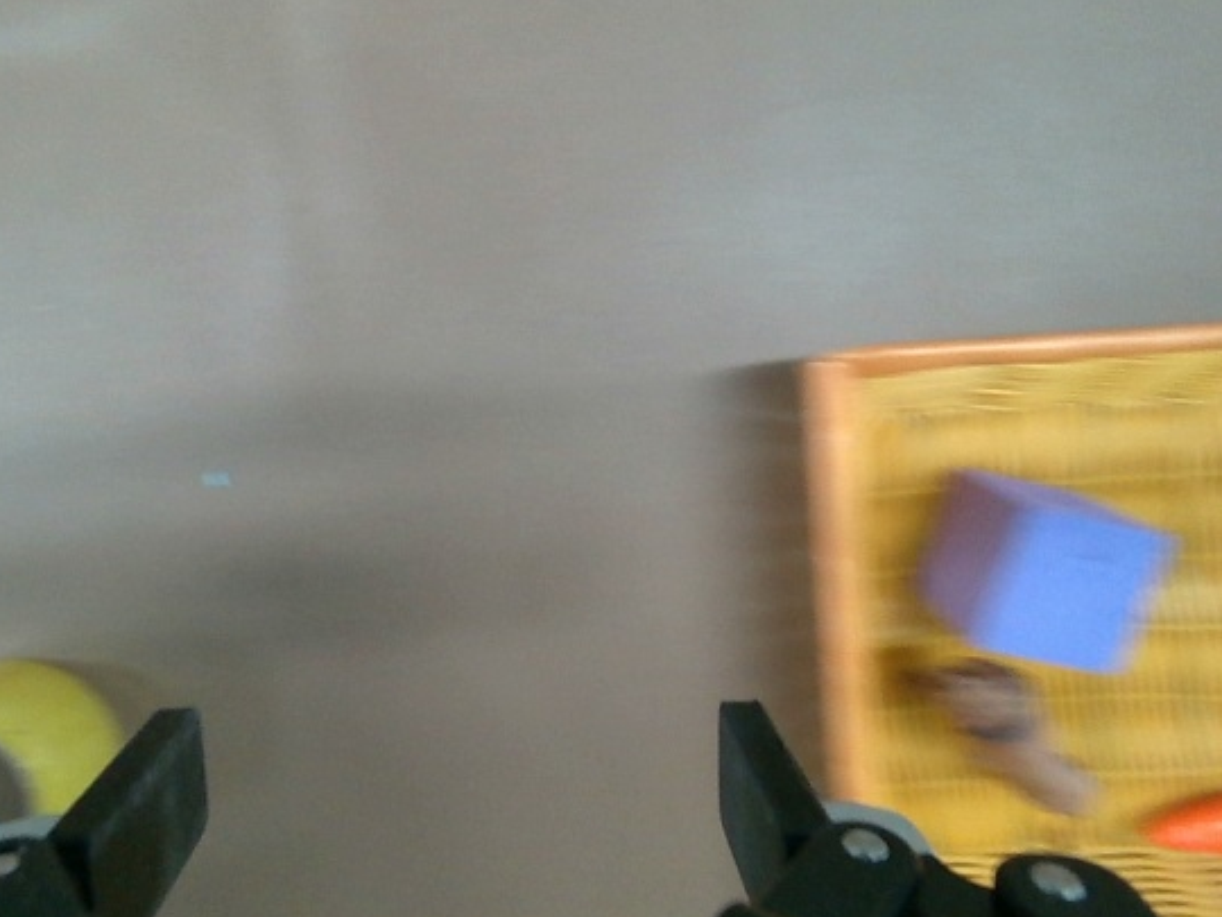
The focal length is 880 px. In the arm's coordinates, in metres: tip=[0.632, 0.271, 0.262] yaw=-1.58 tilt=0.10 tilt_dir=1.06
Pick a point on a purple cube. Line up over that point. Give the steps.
Purple cube: at (1046, 571)
Spot straight below the gripper: (544, 485)
Offset right in the picture ≈ 0.200 m
Offset up in the picture ≈ -0.023 m
Picture right, in the arm's axes = (cos(yaw), sin(yaw)) = (cos(-1.58), sin(-1.58)) = (-0.009, -1.000)
Picture up, in the arm's axes = (-sin(yaw), cos(yaw)) = (1.000, -0.009)
Move = offset right × picture right + offset up × picture up = 0.200 × (-0.009, -1.000) + (-0.023) × (1.000, -0.009) = (-0.025, -0.200) m
Goal = tip + move = (0.632, 0.271) + (-0.025, -0.200) = (0.607, 0.071) m
Length of the move = √((-0.025)² + (-0.200)²) = 0.202 m
Lined up to begin with (within 0.02 m)? 0.202 ≥ 0.02, so no
